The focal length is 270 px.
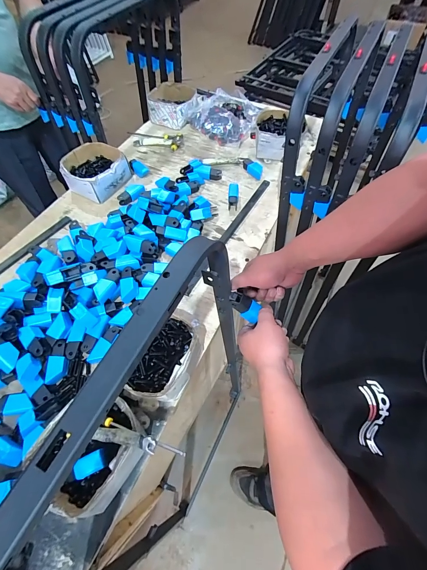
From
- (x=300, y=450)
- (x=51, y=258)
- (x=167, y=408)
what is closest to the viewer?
(x=300, y=450)

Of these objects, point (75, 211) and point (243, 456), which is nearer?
point (75, 211)

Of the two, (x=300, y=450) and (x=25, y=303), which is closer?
(x=300, y=450)

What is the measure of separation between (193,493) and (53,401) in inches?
32.93

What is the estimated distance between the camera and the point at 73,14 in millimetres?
807

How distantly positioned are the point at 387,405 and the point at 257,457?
42.90 inches

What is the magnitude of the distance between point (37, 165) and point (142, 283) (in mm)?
968

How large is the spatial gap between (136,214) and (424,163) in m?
0.578

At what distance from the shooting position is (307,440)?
316 millimetres

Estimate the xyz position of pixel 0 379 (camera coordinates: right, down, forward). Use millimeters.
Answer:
(-418, 185, 535)

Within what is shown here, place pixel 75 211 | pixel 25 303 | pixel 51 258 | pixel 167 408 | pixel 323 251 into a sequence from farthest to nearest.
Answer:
pixel 75 211 → pixel 51 258 → pixel 25 303 → pixel 167 408 → pixel 323 251

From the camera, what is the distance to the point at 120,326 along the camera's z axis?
59.6 cm

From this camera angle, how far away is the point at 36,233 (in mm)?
781

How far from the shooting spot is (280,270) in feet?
1.467

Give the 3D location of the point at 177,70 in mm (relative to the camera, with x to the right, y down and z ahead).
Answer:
(-148, -882, 1121)

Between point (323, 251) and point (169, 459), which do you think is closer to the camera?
point (323, 251)

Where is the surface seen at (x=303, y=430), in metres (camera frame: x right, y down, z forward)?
(0.106, 0.173, 0.324)

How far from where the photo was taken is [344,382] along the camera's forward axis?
0.264m

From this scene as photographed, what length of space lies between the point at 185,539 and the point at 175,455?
0.264 metres

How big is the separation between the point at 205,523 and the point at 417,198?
1237 millimetres

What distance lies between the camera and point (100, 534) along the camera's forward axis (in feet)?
1.442

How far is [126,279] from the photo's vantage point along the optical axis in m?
0.613

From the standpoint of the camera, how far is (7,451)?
18.61 inches
